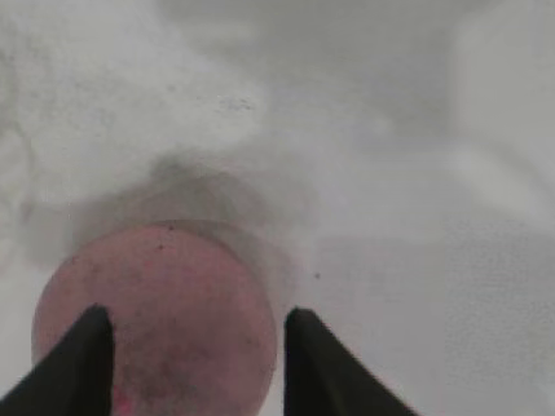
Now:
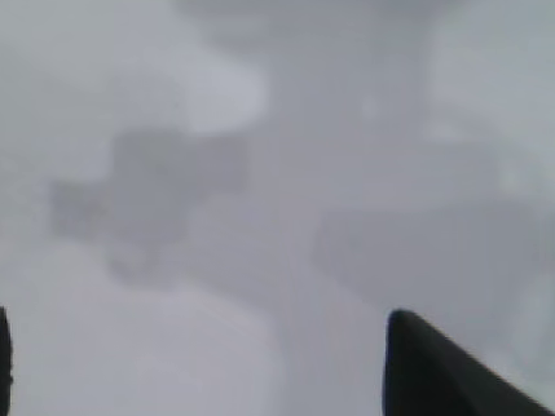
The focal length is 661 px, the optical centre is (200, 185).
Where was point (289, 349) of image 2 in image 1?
[492, 286]
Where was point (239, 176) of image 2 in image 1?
[448, 57]
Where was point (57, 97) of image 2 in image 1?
out of view
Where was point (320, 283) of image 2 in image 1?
[544, 201]
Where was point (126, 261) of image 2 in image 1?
[284, 169]
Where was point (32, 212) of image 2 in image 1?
[168, 104]
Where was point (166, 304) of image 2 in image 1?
[332, 224]
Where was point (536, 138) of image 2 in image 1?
out of view
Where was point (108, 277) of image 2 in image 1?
[258, 188]
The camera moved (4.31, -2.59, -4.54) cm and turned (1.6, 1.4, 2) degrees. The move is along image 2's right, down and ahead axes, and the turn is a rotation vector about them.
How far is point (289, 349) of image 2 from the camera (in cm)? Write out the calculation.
In image 1: (492, 286)
Lens distortion: small
Corrected for the turn = (492, 286) rotated by (-1.6, -1.4, -2) degrees = (478, 294)
Disparity in x = 478 - 289 = 189 px
Pixels from centre = 478 - 200 = 278 px
Depth = (focal length · move right - pixels from centre · move ahead) / disparity = (661 · 4.31 - 278 · (-4.54)) / 189 = (2848.91 - (-1262.12)) / 189 = 4111.03 / 189 = 21.8 cm
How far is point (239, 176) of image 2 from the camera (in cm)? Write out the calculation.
In image 1: (448, 57)
Lens distortion: small
Corrected for the turn = (448, 57) rotated by (-1.6, -1.4, -2) degrees = (424, 69)
Disparity in x = 424 - 239 = 185 px
Pixels from centre = 424 - 200 = 224 px
Depth = (focal length · move right - pixels from centre · move ahead) / disparity = (661 · 4.31 - 224 · (-4.54)) / 185 = (2848.91 - (-1016.96)) / 185 = 3865.87 / 185 = 20.9 cm
